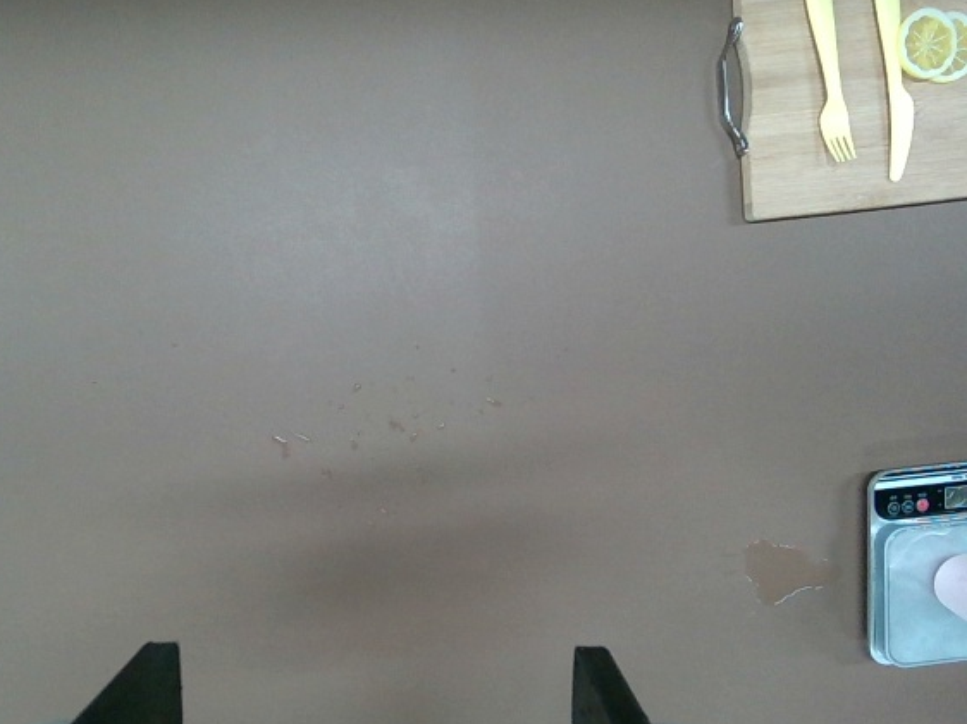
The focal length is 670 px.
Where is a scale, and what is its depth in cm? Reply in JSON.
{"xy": [916, 504], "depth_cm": 64.9}
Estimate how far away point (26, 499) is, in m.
0.628
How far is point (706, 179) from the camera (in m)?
0.613
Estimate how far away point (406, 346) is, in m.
0.623
